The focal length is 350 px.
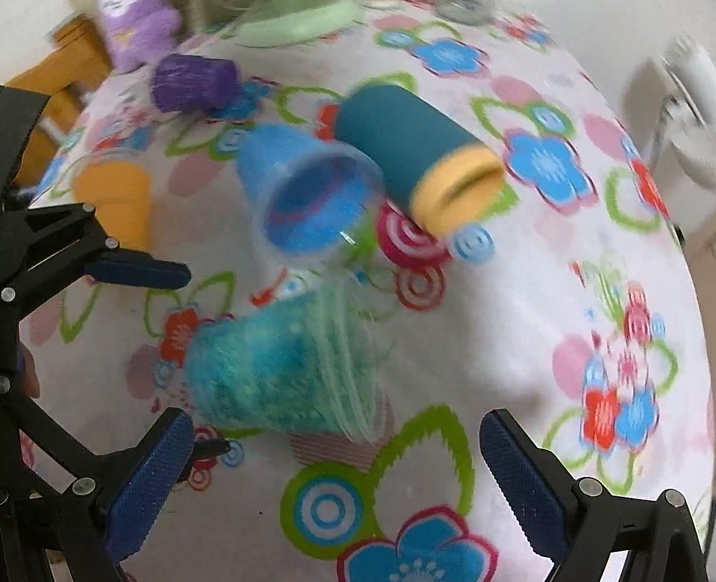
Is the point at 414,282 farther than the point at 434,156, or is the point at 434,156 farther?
the point at 414,282

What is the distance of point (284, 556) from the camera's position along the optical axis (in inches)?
5.83

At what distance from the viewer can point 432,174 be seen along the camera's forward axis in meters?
0.171

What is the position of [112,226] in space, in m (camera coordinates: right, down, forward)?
(-0.167, -0.047, 0.194)

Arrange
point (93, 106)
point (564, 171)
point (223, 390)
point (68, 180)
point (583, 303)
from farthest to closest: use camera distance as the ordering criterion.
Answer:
point (93, 106) → point (68, 180) → point (564, 171) → point (583, 303) → point (223, 390)

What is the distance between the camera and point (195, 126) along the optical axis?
0.960 ft

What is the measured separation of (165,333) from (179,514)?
120 millimetres

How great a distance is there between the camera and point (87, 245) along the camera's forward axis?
5.09 inches

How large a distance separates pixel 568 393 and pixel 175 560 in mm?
260

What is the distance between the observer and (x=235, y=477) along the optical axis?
16.9 centimetres

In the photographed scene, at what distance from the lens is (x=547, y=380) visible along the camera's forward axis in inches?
6.85

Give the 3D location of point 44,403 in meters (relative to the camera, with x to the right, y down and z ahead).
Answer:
(-0.266, 0.091, 0.195)

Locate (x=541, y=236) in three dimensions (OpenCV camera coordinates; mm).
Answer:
(123, -38, 209)

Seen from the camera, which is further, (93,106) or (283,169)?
(93,106)

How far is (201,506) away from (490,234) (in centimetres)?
24.6

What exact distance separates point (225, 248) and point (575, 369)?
23.8cm

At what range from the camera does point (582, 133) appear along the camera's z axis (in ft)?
0.811

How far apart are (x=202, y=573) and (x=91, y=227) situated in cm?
20.8

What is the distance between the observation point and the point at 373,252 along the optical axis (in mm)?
215

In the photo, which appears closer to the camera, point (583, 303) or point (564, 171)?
point (583, 303)

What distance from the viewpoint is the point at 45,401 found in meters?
0.195

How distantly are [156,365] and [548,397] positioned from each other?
0.243 m

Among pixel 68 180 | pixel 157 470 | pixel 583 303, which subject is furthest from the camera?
pixel 68 180
